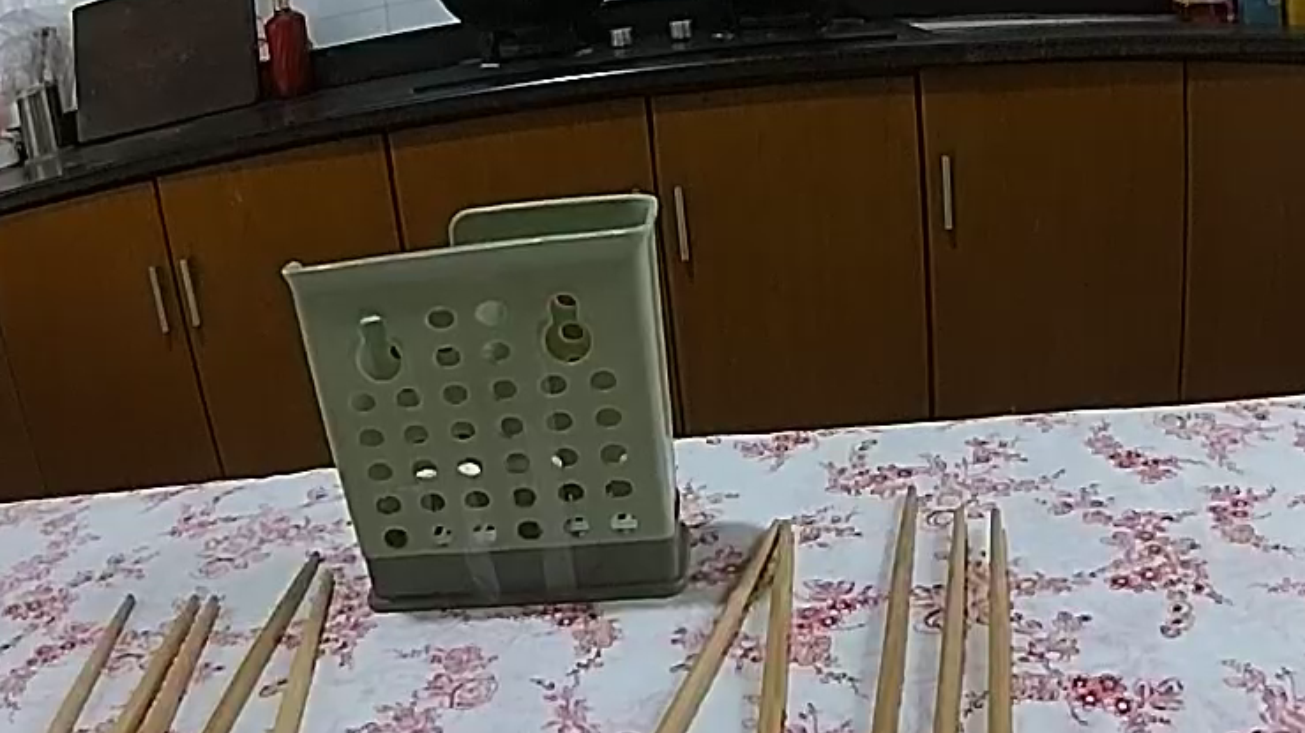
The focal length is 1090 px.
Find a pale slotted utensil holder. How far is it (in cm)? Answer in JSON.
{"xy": [493, 392], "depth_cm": 37.6}
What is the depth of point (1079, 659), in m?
0.347
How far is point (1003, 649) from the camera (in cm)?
34.8
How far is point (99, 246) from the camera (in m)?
1.461
